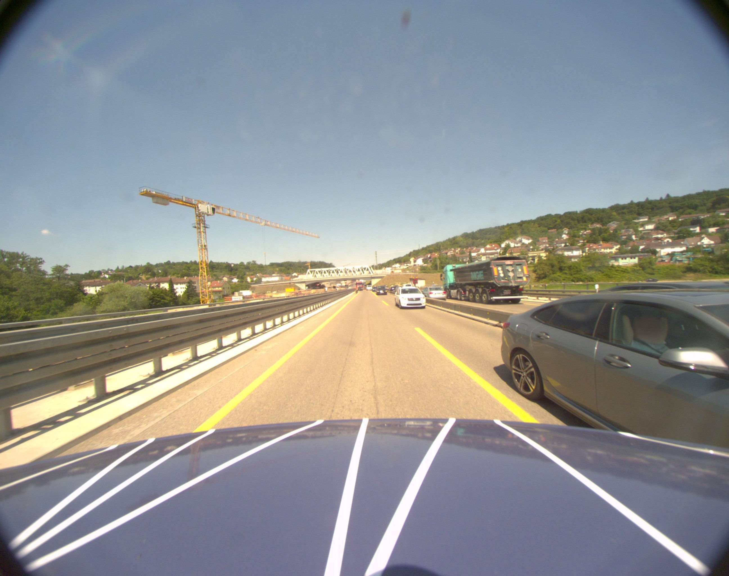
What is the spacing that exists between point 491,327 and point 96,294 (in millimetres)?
106039

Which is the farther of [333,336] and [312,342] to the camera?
[333,336]

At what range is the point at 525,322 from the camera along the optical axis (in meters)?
3.68

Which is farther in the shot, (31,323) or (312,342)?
(31,323)

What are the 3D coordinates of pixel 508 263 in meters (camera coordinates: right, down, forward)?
(9.56, -1.84, 17.14)

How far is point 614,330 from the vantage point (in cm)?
370

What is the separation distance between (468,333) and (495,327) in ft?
15.8

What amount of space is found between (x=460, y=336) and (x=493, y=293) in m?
11.1

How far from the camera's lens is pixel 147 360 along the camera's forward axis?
4296mm

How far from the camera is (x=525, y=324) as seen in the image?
374 cm

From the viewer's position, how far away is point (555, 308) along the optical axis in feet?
10.7

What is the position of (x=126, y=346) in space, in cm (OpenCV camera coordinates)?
(-370, 86, 395)

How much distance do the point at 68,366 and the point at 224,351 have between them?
3985mm

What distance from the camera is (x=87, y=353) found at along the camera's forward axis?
340 centimetres

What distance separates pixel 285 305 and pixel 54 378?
8.35 meters

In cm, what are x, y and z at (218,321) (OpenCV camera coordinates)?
(-360, 75, 623)

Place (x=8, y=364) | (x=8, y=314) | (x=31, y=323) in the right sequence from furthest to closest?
1. (x=31, y=323)
2. (x=8, y=314)
3. (x=8, y=364)

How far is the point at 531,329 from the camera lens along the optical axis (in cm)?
362

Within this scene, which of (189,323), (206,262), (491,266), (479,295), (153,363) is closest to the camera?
(153,363)

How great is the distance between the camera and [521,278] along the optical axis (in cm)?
1690

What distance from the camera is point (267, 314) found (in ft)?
30.7

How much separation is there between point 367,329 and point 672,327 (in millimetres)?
8043

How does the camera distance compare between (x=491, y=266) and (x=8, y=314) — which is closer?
(x=491, y=266)
